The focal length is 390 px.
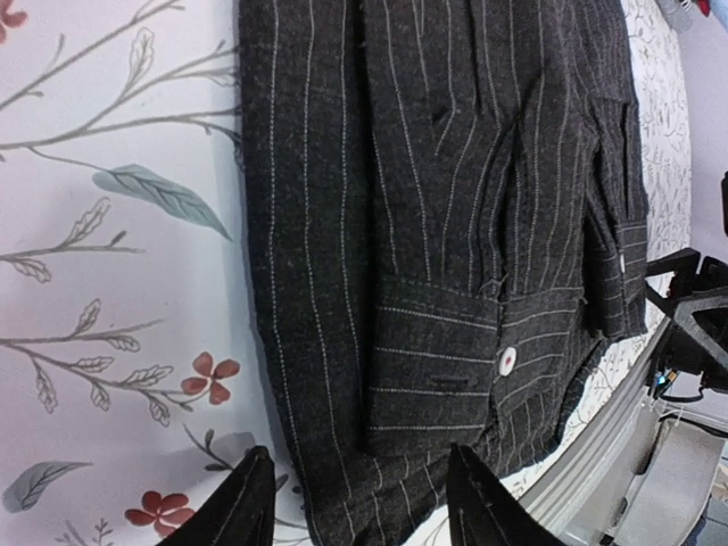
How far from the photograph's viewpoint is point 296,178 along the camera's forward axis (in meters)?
0.092

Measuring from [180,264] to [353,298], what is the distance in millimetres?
46

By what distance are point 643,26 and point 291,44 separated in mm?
414

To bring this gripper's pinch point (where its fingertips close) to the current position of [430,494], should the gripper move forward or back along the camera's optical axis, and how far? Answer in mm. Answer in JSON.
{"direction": "forward", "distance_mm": 41}

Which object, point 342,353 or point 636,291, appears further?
point 636,291

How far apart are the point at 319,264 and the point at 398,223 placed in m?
0.024

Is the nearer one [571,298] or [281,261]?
[281,261]

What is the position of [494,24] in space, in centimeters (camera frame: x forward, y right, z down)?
(11.8, 4.9, -9.0)

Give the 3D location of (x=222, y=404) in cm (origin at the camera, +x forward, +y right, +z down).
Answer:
(9.4, -3.7, 3.6)

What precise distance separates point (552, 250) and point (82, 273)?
152 millimetres

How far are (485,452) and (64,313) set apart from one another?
15.9 centimetres

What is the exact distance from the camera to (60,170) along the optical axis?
6.5 cm

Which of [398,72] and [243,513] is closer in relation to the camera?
[243,513]

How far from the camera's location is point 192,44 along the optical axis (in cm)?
7.6

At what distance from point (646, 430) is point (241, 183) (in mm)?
737

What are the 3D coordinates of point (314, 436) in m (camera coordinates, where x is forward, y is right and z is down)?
(0.104, -0.013, 0.048)

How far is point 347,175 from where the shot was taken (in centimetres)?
9.8

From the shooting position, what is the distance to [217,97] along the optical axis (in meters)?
0.082

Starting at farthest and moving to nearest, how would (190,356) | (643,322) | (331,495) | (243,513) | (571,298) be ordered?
(643,322)
(571,298)
(331,495)
(190,356)
(243,513)

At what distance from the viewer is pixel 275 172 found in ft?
0.292

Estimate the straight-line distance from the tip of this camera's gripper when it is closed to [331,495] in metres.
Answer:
0.028

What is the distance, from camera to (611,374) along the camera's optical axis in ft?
0.931

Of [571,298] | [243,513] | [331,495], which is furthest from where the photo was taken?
[571,298]

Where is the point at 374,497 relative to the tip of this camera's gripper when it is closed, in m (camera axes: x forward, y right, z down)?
(0.025, 0.005, 0.028)

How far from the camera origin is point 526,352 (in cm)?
14.7

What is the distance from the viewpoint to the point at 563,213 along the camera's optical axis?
0.137 meters

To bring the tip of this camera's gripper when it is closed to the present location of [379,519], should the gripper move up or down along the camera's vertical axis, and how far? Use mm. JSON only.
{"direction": "down", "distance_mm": 41}
